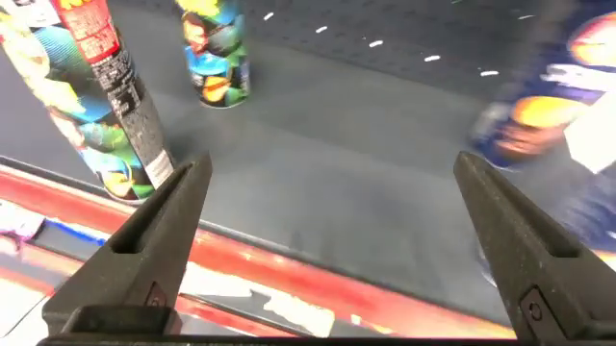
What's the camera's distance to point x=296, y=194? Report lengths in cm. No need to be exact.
About 31 cm.

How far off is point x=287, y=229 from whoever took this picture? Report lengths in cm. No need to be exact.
Close to 29 cm.

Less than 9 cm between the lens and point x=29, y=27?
No

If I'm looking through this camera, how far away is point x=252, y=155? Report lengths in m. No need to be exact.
I'd estimate 0.33 m.

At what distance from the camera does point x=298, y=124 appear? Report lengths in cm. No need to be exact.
37 cm.

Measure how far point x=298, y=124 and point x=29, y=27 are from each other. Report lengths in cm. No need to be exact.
roughly 24 cm

